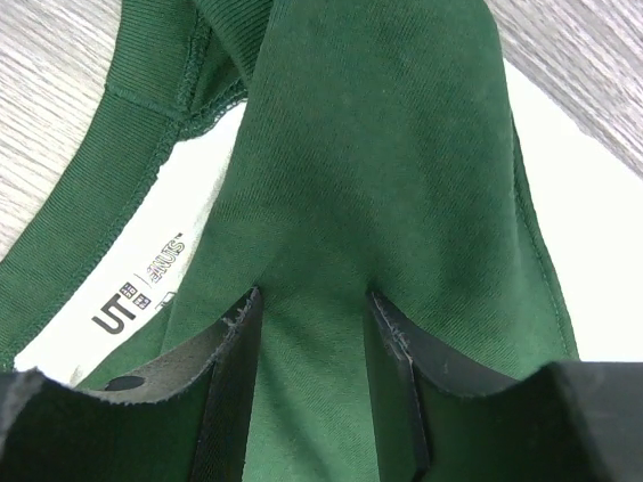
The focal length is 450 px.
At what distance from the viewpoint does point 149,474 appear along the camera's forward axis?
5.6cm

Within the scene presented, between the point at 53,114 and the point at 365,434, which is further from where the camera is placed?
the point at 365,434

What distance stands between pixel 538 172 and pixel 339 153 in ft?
0.228

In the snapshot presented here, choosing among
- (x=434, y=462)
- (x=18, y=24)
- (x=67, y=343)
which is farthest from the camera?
(x=67, y=343)

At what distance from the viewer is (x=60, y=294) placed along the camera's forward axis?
150 millimetres

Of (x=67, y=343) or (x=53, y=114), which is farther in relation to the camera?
(x=67, y=343)

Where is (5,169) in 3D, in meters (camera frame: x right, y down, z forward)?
(-0.096, -0.022, 0.136)

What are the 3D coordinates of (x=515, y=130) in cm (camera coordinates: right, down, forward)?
(6.2, -3.5, 14.1)

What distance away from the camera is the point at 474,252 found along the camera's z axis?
0.147 meters

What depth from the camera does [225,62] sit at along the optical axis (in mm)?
131

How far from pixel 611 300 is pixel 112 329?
184 millimetres

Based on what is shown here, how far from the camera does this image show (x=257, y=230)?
14.0cm

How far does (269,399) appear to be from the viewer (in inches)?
6.37

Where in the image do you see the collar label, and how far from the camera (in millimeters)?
(119,312), 154 millimeters

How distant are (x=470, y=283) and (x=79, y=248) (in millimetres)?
130

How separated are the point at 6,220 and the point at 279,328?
0.094 meters

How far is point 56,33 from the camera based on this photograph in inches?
4.94

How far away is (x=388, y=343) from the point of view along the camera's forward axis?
98mm
